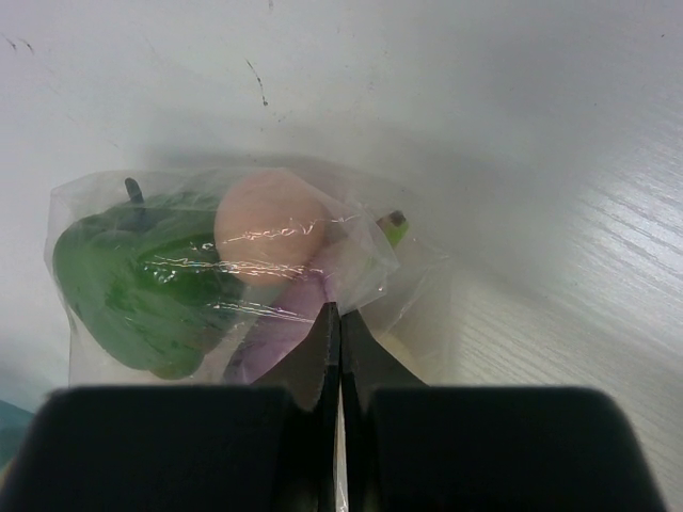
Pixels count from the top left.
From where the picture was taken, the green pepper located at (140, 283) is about 19.1 cm away.
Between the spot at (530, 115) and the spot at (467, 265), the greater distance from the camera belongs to the spot at (467, 265).
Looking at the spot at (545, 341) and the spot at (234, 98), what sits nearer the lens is the spot at (545, 341).
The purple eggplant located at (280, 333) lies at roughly 18.6 cm from the camera.
